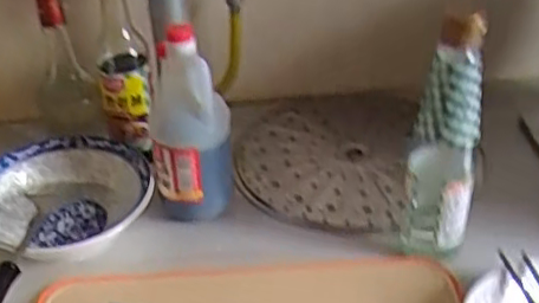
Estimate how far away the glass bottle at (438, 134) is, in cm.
69.8
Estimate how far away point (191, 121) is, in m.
0.75
